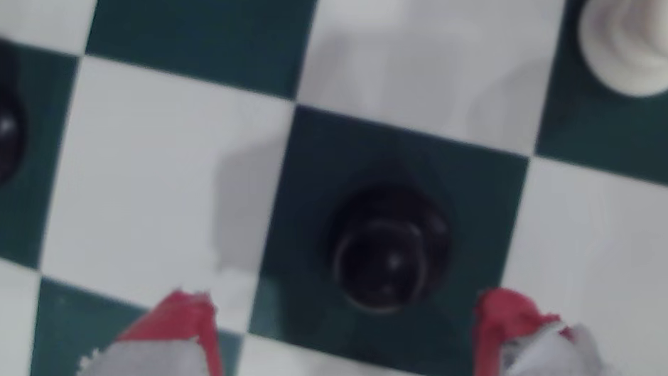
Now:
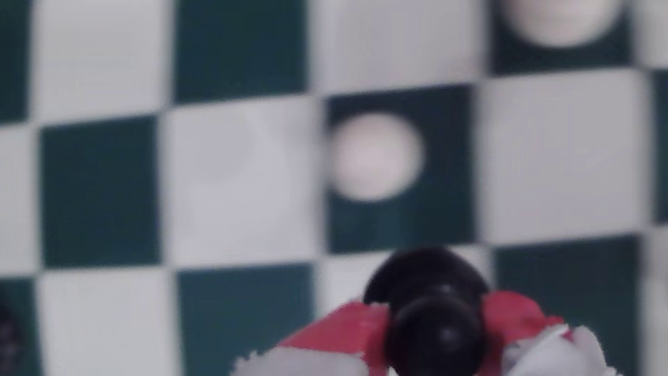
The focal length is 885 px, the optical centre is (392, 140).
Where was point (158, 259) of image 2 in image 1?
[281, 84]
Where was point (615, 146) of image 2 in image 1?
out of view
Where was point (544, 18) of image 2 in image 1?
out of view
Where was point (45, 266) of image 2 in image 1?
[96, 47]
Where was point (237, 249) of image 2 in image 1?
[412, 104]
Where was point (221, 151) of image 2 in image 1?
out of view
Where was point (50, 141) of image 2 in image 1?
out of view
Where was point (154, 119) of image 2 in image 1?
out of view
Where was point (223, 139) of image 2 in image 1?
out of view
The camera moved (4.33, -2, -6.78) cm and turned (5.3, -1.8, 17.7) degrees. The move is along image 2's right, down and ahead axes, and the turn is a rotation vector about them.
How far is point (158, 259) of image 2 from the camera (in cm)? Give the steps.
Same point in image 1: (281, 84)
Lens distortion: too large to triangulate
Depth by eye ≈ 20.3 cm
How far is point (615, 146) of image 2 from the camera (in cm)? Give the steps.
Same point in image 1: out of view, so can't triangulate
Depth by eye ≈ 19.5 cm
